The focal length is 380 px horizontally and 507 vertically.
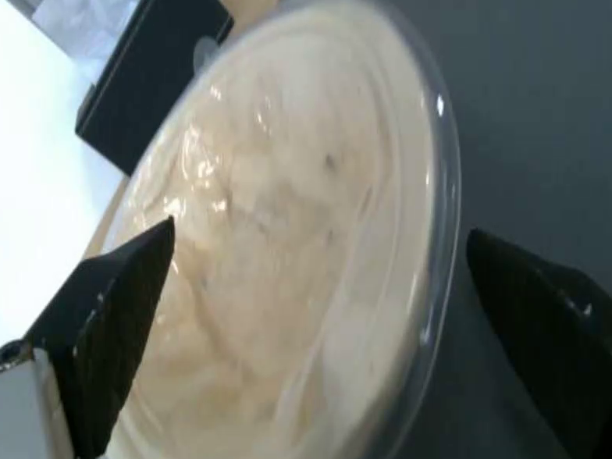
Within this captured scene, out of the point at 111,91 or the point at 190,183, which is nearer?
the point at 190,183

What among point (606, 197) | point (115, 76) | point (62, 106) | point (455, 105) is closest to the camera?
point (606, 197)

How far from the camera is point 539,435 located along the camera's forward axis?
110 mm

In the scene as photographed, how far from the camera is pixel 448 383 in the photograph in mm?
132

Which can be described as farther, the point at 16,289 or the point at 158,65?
the point at 16,289

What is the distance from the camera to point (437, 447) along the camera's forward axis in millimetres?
126

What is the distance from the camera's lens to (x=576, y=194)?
0.423 feet

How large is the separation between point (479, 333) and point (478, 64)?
0.099m

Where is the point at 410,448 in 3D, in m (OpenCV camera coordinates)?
(0.036, 0.057, 0.131)

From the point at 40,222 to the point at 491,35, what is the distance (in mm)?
626

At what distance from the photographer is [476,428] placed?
0.121m

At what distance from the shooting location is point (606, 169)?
0.126m

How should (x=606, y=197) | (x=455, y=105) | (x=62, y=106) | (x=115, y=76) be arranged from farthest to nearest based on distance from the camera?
1. (x=62, y=106)
2. (x=115, y=76)
3. (x=455, y=105)
4. (x=606, y=197)

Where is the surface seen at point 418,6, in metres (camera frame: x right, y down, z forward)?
(0.065, -0.098, 0.227)

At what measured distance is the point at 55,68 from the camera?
527mm

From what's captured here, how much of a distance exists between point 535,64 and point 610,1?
0.027 metres

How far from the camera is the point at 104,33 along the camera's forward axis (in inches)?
17.40

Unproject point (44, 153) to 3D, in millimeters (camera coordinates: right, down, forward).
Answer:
(-388, -85, 543)

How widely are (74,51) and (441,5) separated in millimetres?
418

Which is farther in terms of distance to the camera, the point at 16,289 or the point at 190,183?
the point at 16,289

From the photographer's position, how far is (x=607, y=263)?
11.6 cm

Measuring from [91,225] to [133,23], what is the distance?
28.6 centimetres

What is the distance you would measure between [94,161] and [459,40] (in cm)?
55.9
